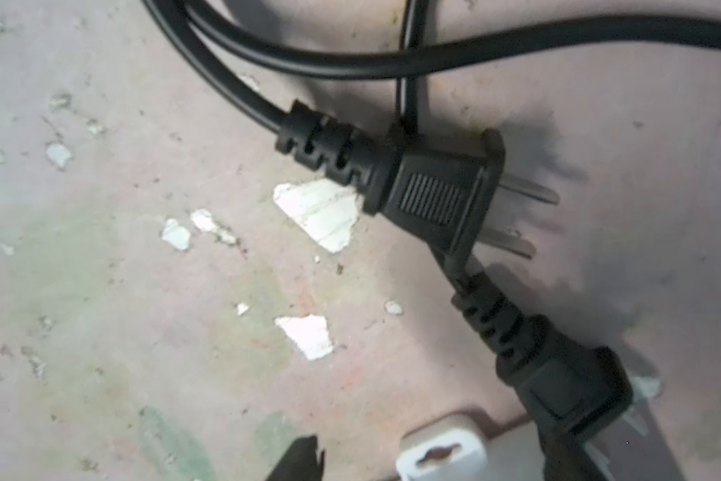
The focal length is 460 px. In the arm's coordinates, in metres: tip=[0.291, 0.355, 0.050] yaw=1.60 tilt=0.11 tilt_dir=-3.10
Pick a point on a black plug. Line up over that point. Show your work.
Black plug: pixel (567, 380)
Going straight down, the gripper lands at: (420, 337)
Offset right in the image ≈ 0.037 m
Offset up in the image ≈ -0.002 m
Image right, in the arm's axes = (cos(yaw), sin(yaw)) = (cos(1.60), sin(1.60)) = (-0.029, 1.000)
Image up, in the arm's axes = (-sin(yaw), cos(yaw)) = (-1.000, -0.029)
Move = offset right × image right + offset up × image up = 0.037 × (-0.029, 1.000) + (-0.002) × (-1.000, -0.029) = (0.001, 0.037) m
New position = tip + move = (0.291, 0.355) + (0.001, 0.037) = (0.292, 0.392) m
Distance to move = √(0.001² + 0.037²) = 0.037 m
Lined up already (within 0.02 m)? 0.037 ≥ 0.02, so no
